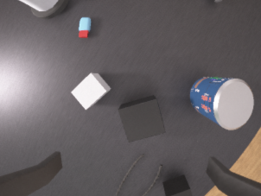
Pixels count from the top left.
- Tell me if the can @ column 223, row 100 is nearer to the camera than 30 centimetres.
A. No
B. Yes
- B.
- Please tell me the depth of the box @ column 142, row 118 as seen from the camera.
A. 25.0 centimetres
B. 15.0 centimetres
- A.
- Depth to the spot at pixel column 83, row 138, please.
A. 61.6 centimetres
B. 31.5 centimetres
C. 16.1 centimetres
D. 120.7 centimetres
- B.
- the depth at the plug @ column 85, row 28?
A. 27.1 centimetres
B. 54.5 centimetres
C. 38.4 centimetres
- A.
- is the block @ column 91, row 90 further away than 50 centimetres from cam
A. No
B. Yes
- A.
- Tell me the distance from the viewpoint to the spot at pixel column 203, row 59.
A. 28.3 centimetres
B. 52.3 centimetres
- A.
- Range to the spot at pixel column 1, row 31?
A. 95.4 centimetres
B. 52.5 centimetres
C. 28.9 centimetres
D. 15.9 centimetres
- C.
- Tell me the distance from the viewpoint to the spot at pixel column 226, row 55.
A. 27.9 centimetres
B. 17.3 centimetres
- A.
